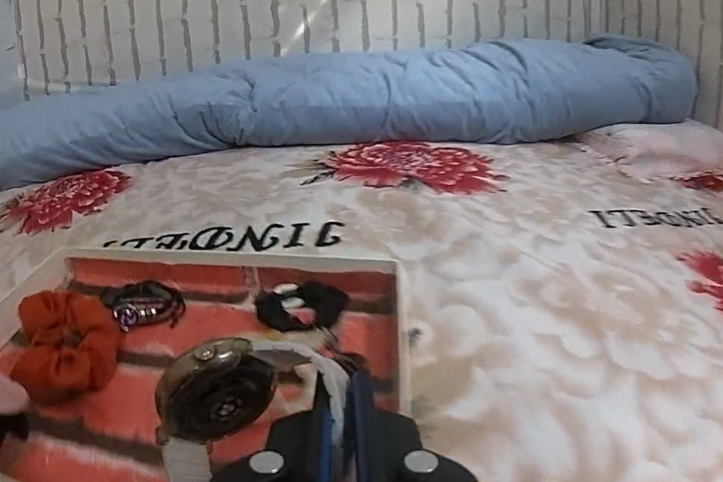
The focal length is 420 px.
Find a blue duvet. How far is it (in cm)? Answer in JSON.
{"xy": [526, 89], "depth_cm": 69.6}
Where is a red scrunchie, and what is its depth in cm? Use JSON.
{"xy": [52, 369], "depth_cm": 21.8}
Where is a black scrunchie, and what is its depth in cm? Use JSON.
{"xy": [322, 298], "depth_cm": 31.7}
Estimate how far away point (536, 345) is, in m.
0.273
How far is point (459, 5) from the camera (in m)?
0.990
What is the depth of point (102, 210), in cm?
53.1
